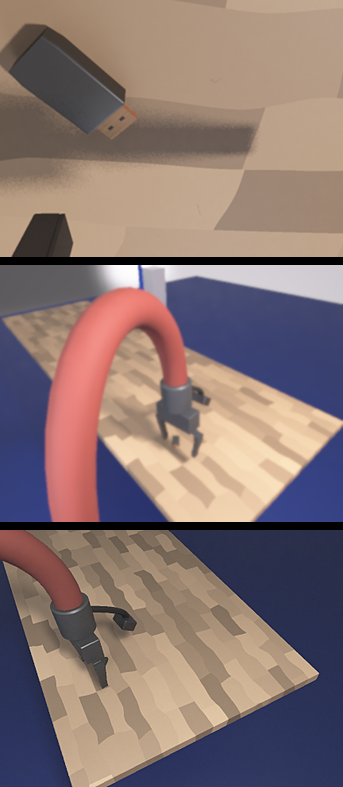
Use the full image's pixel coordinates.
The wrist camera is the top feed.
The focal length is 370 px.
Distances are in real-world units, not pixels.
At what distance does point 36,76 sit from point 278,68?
0.087m

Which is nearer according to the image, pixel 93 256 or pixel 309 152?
pixel 309 152

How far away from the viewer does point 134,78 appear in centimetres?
13.6

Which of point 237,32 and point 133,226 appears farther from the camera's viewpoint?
point 133,226

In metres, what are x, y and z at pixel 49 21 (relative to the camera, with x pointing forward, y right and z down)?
(0.122, -0.041, -0.036)

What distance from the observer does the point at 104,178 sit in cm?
16.4

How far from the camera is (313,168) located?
16.8 centimetres

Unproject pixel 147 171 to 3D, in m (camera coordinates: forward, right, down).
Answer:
(0.164, -0.011, 0.019)

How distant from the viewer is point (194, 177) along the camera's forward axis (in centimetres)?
16.7

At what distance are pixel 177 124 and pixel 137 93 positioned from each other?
2.1 centimetres

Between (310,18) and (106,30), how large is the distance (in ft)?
0.230

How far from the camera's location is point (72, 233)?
185 mm

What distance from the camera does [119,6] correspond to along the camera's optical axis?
4.73 inches

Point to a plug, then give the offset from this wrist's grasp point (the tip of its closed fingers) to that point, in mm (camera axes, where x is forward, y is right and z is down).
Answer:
(73,85), offset (3, -46, -47)

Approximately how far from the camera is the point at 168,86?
0.139 meters

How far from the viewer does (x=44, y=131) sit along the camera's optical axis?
5.81 inches

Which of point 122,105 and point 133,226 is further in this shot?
point 133,226
